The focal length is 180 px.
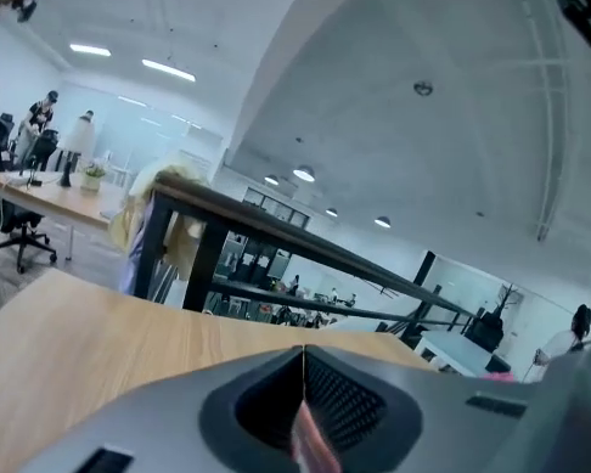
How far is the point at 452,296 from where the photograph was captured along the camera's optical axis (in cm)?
402.5

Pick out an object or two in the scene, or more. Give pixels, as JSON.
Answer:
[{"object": "tabletop", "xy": [94, 332]}]

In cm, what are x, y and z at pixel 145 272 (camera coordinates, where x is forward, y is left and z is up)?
(39.2, 38.9, -8.6)

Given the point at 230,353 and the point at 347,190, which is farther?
the point at 347,190

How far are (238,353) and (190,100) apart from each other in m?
5.404

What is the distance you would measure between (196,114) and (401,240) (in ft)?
23.679

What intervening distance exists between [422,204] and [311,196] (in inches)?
154.64

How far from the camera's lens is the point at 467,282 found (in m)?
3.651

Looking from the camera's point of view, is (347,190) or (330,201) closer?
(347,190)

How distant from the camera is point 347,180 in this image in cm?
556.5

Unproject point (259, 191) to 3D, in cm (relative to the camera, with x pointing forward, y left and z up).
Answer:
(667.7, 132.2, 167.6)

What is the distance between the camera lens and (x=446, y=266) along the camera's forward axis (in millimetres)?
4648

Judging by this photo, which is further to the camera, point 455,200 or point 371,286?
point 371,286

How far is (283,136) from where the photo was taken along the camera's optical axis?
15.133 ft

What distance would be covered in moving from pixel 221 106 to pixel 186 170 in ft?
16.002

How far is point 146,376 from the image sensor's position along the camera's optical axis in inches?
6.60

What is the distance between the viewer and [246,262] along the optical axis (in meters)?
6.838

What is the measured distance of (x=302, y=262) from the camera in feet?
23.536
